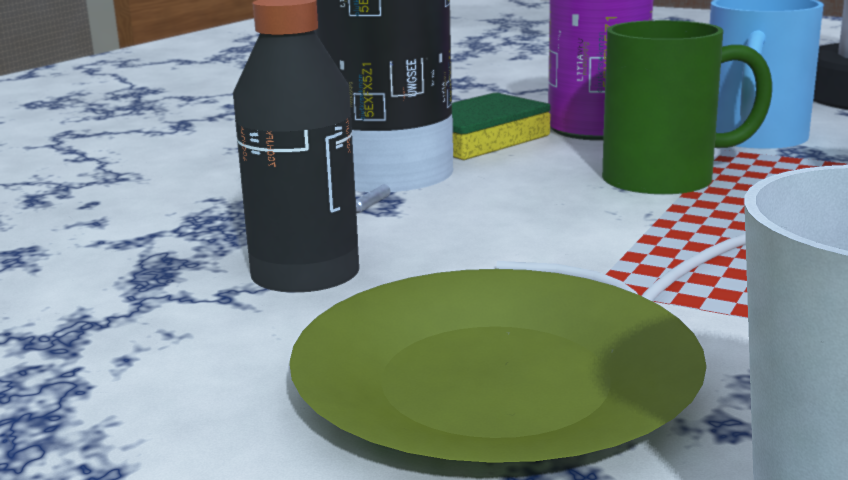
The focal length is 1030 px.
**Question:** is the sponge at pixel column 496, row 123 more distant from the lens than the bottle at pixel column 295, row 154
Write 1 for yes and 0 for no.
**Answer:** 1

**Question:** Is the mug at pixel column 670, row 104 farther from the camera than the plate at pixel column 497, row 365? Write 1 for yes and 0 for no.
**Answer:** 1

**Question:** Looking at this photo, would you say the point at column 558, row 84 is nearer to the camera than the point at column 775, row 240? Write 1 for yes and 0 for no.
**Answer:** 0

**Question:** Could you figure out which of the point at column 383, row 162 and the point at column 721, row 445 is farther away?
**Answer:** the point at column 383, row 162

**Question:** Is it more than 1000 millimetres from the camera to the point at column 805, row 70? Write 1 for yes and 0 for no.
**Answer:** 0

**Question:** Which lies at a shorter distance from the camera: the point at column 465, row 264 or the point at column 743, row 468?
**Answer:** the point at column 743, row 468

